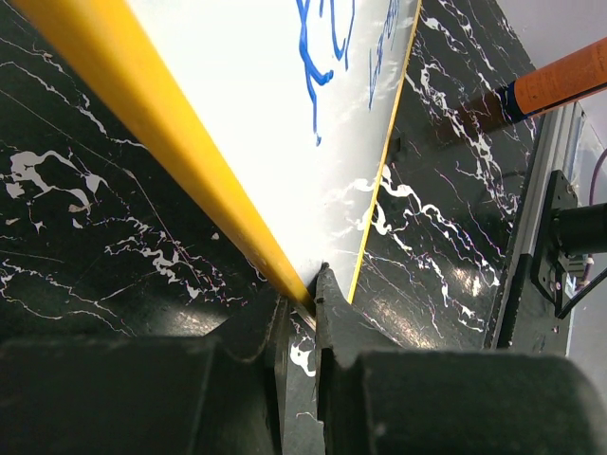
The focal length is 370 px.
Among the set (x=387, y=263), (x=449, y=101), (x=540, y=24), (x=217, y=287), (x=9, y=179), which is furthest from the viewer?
(x=540, y=24)

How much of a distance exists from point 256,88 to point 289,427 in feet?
0.752

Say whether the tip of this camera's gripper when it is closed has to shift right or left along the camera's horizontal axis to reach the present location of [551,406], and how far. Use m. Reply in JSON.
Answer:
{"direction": "right", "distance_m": 0.023}

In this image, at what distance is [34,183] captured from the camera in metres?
0.183

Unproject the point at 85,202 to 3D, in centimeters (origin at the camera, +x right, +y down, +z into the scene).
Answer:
(-11.6, -1.5, 19.5)

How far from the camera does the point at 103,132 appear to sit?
8.06 inches

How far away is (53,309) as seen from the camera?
0.179 metres

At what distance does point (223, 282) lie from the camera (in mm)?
231

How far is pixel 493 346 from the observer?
1.278 ft

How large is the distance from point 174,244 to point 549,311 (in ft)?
1.524

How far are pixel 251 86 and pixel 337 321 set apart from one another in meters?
0.057

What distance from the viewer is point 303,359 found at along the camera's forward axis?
255mm

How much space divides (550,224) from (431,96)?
25.0cm

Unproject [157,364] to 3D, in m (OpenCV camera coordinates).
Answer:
(-0.014, 0.013, 0.036)

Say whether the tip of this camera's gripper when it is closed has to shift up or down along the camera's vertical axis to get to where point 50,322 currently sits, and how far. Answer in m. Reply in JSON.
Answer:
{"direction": "down", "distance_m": 0.025}

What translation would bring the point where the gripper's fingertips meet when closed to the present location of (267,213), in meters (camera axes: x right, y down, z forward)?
(-0.007, -0.023, -0.063)

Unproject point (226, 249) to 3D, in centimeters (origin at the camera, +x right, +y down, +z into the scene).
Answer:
(-5.0, 1.2, 23.5)

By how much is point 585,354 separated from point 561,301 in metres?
0.100

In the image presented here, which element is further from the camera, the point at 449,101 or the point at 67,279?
the point at 449,101

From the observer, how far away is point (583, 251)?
47.7 centimetres

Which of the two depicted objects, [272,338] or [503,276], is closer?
[272,338]

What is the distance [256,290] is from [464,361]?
0.217 m

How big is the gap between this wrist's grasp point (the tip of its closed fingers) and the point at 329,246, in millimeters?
19

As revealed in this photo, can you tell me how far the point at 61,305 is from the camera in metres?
0.181

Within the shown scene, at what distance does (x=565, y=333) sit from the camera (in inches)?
18.68

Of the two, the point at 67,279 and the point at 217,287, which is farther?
the point at 217,287

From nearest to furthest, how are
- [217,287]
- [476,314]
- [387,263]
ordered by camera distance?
[217,287], [387,263], [476,314]
